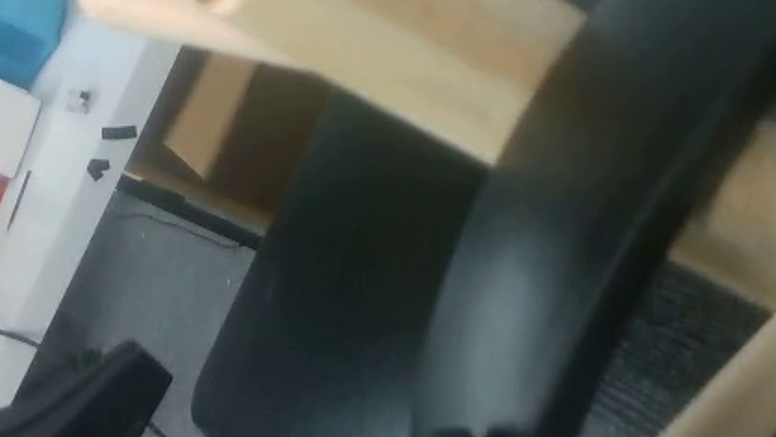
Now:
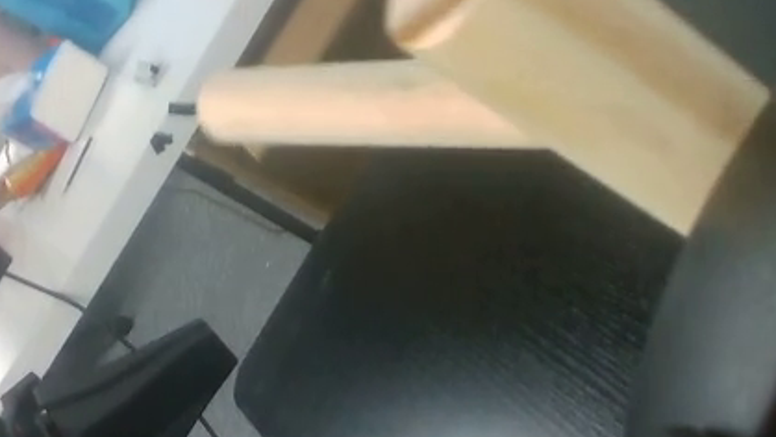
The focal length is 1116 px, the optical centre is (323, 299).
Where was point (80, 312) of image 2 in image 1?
[35, 348]
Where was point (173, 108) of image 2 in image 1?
[106, 133]
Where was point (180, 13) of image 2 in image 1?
[105, 38]
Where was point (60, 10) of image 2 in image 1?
out of view
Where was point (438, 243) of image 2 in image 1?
[377, 240]
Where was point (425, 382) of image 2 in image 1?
[376, 380]
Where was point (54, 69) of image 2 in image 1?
out of view
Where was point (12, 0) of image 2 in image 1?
out of view
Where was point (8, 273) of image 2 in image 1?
out of view
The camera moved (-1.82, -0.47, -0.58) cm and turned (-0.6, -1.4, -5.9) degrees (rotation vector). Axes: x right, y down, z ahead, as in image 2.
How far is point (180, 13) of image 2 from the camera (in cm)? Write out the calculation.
In image 1: (105, 38)
Lens distortion: small
Corrected for the turn = (105, 38) rotated by (0.6, 1.4, 5.9) degrees = (161, 7)
Parallax in x = 161 - 180 = -19 px
Pixels from centre = 161 - 323 = -162 px
Depth = (focal length × move right - pixels from centre × move ahead) / parallax = (1116 × (-1.82) - (-162) × (-0.58)) / (-19) = (-2031.12 - 93.96) / (-19) = -2125.08 / (-19) = 111.8 cm
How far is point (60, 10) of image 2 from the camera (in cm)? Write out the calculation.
In image 1: out of view, so can't triangulate
Depth ≈ 129.6 cm
